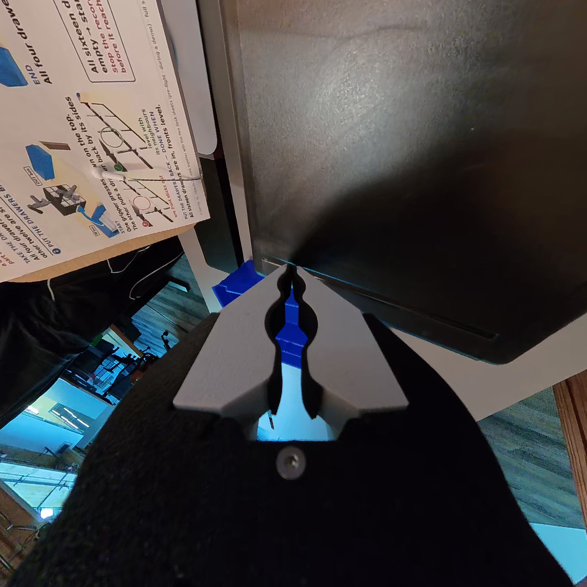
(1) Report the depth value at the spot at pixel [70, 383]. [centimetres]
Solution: Approximately 399.5 centimeters
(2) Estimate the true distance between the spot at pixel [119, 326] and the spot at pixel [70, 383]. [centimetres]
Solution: Approximately 338.8 centimeters
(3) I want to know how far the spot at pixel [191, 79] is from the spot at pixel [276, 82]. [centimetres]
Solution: Approximately 31.5 centimeters
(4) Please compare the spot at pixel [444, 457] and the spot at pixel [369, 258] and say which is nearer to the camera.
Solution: The spot at pixel [444, 457]
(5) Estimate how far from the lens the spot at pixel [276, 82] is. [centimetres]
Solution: Approximately 9.0 centimeters
